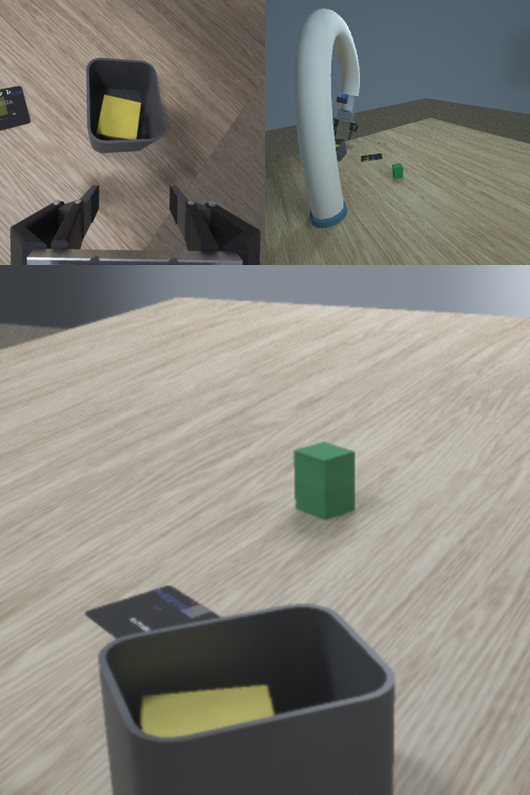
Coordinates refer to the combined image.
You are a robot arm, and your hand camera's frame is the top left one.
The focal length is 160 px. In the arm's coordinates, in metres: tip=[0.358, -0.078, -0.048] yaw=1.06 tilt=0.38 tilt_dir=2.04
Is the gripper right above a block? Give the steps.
Block: pixel (118, 119)
Where the gripper would land: (126, 192)
Gap right in the picture ≈ -0.018 m
Gap up in the picture ≈ 0.082 m
Picture right, in the arm's axes = (cos(yaw), sin(yaw)) = (cos(1.06), sin(1.06)) = (0.489, 0.872)
Picture up, in the arm's axes = (-sin(yaw), cos(yaw)) = (-0.872, 0.489)
Move = gap right × picture right + gap up × picture up = -0.018 × (0.489, 0.872) + 0.082 × (-0.872, 0.489) = (-0.080, 0.024) m
Target = tip + move = (0.358, -0.078) + (-0.080, 0.024) = (0.278, -0.054) m
Distance to move = √((-0.080)² + 0.024²) = 0.084 m
Lined up (within 0.02 m)? 0.084 ≥ 0.02, so no
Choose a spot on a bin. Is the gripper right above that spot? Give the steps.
Bin: pixel (127, 87)
Where the gripper would land: (126, 192)
Gap right in the picture ≈ -0.003 m
Gap up in the picture ≈ 0.144 m
Picture right, in the arm's axes = (cos(yaw), sin(yaw)) = (cos(1.06), sin(1.06)) = (0.489, 0.872)
Picture up, in the arm's axes = (-sin(yaw), cos(yaw)) = (-0.872, 0.489)
Move = gap right × picture right + gap up × picture up = -0.003 × (0.489, 0.872) + 0.144 × (-0.872, 0.489) = (-0.127, 0.068) m
Target = tip + move = (0.358, -0.078) + (-0.127, 0.068) = (0.231, -0.010) m
Distance to move = √((-0.127)² + 0.068²) = 0.144 m
Lined up (within 0.02 m)? 0.144 ≥ 0.02, so no
